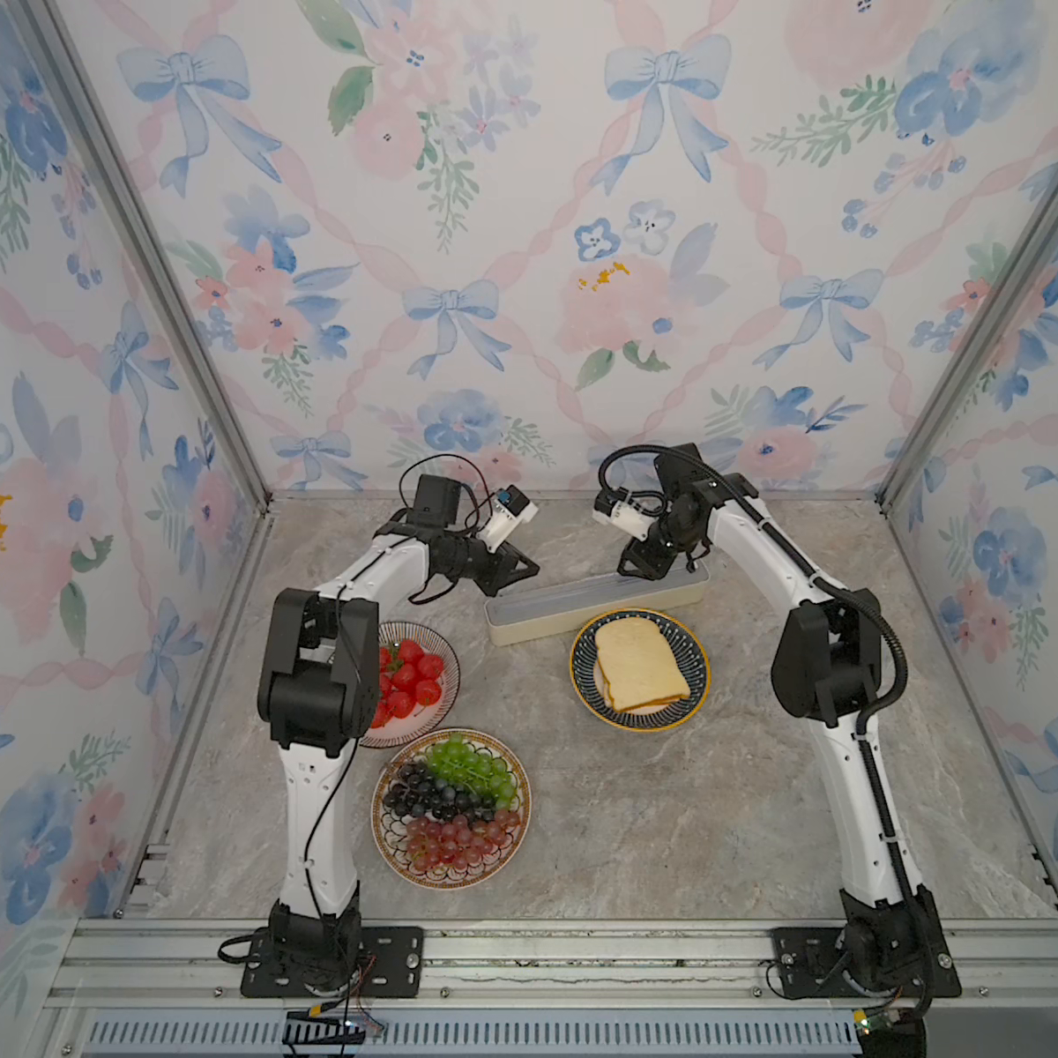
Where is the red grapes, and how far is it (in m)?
(458, 843), 0.806 m
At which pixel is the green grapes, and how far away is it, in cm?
(457, 761), 88.0 cm
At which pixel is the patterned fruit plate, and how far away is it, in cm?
(390, 834), 83.2 cm
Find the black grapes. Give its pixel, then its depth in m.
(414, 792), 0.849 m
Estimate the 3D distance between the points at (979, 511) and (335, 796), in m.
1.021
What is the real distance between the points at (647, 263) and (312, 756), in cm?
78.1
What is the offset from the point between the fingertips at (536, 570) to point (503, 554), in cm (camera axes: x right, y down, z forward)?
-4.4, -2.4, -10.1
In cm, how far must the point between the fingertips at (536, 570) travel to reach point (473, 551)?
13.0
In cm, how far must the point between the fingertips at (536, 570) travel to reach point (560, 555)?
16.3
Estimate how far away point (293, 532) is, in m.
1.189
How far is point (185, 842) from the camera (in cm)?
84.8
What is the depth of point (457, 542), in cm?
88.9
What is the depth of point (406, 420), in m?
1.148
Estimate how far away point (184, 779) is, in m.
0.915
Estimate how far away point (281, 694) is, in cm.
58.4
